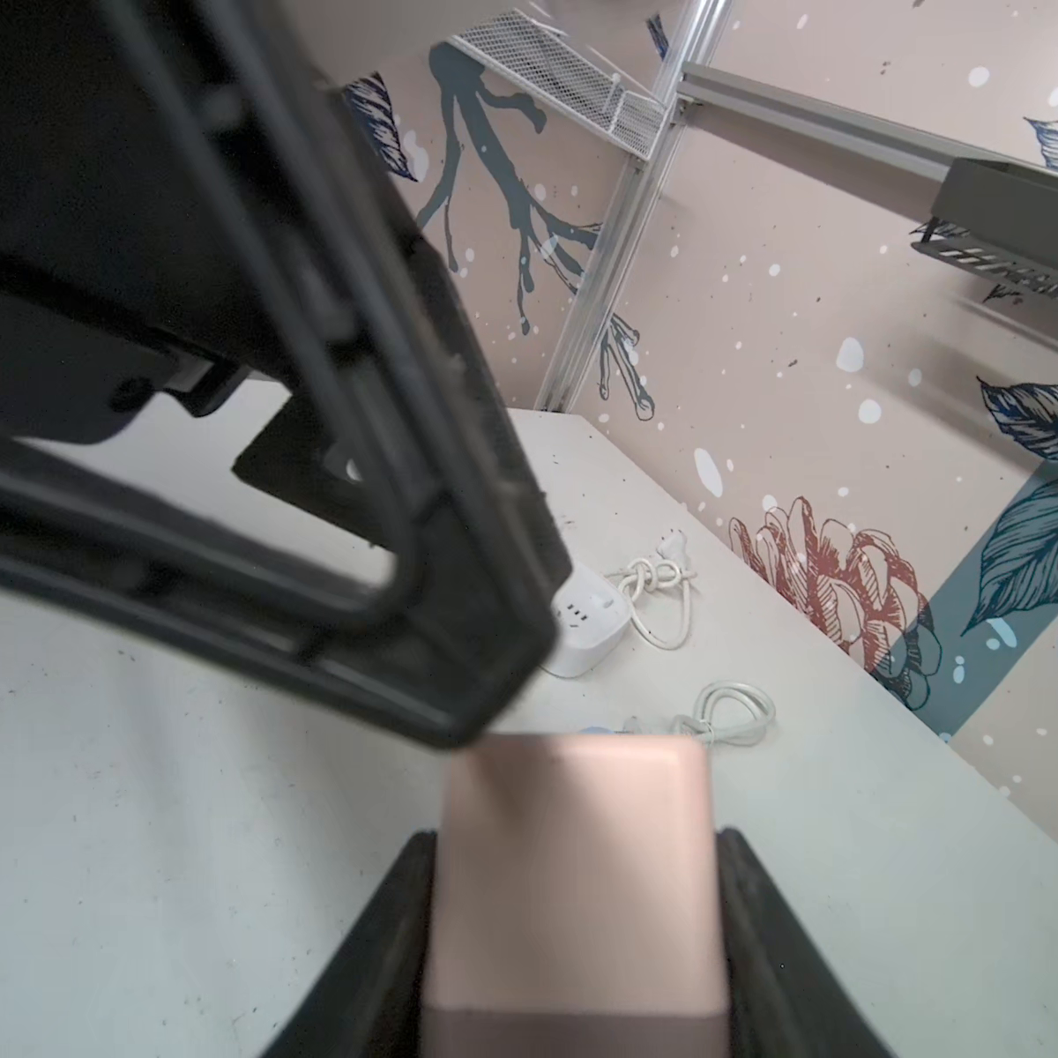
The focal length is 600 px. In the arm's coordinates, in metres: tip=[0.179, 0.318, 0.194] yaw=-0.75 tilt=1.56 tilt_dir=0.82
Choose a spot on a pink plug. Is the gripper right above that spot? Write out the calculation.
Pink plug: pixel (575, 880)
Spot straight below the gripper: (569, 858)
Offset right in the picture ≈ -0.003 m
Offset up in the picture ≈ -0.011 m
Picture right, in the arm's axes = (cos(yaw), sin(yaw)) = (cos(-0.75), sin(-0.75)) = (0.732, -0.682)
Picture up, in the arm's axes = (-sin(yaw), cos(yaw)) = (0.682, 0.732)
Move = offset right * picture right + offset up * picture up = -0.003 * (0.732, -0.682) + (-0.011) * (0.682, 0.732) = (-0.010, -0.006) m
New position = tip + move = (0.179, 0.318) + (-0.010, -0.006) = (0.169, 0.312) m
Distance to move = sqrt((-0.010)^2 + (-0.006)^2) = 0.012 m
Lined up (within 0.02 m)? 0.012 < 0.02, so yes
